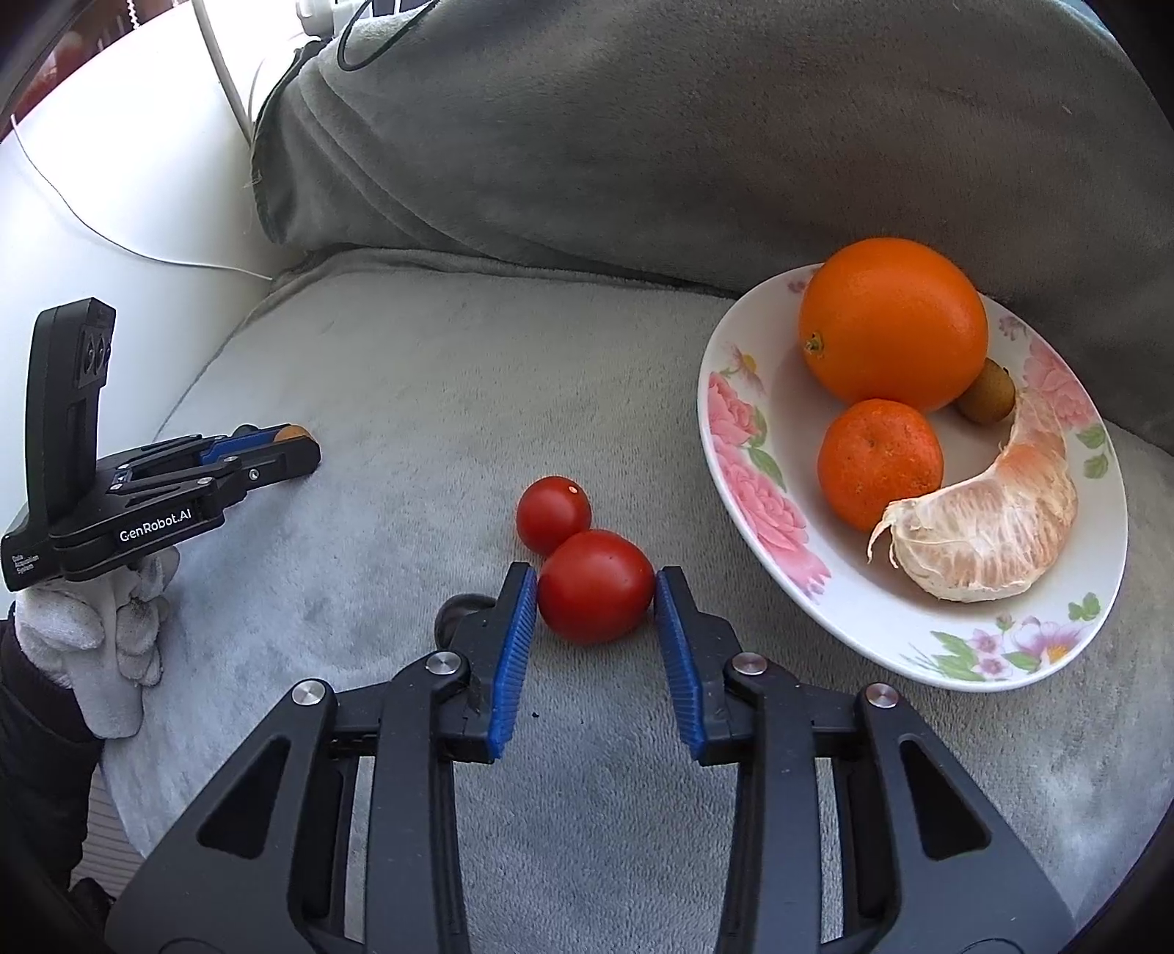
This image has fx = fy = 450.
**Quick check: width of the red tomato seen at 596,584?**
Roughly 30 mm.

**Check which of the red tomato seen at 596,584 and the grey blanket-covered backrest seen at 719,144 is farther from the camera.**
The grey blanket-covered backrest.

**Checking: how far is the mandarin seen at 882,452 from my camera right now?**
Roughly 106 mm.

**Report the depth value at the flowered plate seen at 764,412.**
Roughly 142 mm.

